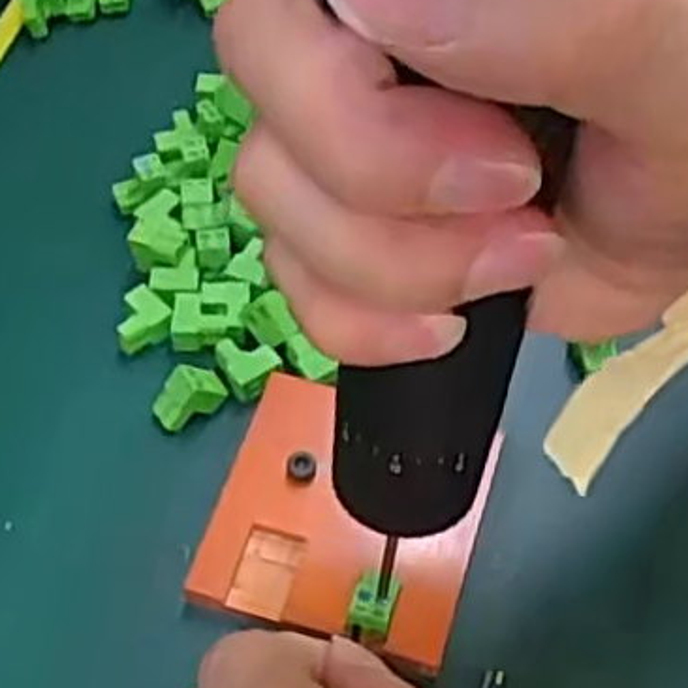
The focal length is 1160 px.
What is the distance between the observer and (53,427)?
0.356 meters

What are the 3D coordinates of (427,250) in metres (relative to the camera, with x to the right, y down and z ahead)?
(0.013, -0.014, 0.183)

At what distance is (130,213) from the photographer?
392 millimetres

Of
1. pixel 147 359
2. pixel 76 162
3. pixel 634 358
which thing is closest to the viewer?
pixel 634 358

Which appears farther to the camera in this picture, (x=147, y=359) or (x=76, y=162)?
(x=76, y=162)

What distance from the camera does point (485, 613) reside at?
12.58 inches

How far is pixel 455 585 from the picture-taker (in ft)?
1.048

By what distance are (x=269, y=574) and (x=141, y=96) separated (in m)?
0.220

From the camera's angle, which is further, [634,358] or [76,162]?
[76,162]

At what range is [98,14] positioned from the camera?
0.455m

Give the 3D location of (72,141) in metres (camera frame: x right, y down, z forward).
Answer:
(-0.102, -0.075, 0.437)

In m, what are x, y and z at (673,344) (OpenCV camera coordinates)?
(0.050, 0.001, 0.182)

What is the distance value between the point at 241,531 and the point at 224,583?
16 mm

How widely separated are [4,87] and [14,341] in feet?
0.363

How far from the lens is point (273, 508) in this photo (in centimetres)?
32.3

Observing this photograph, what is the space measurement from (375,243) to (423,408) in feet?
0.173

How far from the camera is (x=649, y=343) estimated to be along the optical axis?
0.594ft

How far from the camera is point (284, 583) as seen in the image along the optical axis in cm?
31.4

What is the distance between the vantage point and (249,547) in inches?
12.51

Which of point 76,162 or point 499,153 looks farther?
point 76,162

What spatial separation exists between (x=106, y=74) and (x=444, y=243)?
0.998ft

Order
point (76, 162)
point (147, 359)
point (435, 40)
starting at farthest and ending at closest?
point (76, 162) > point (147, 359) > point (435, 40)
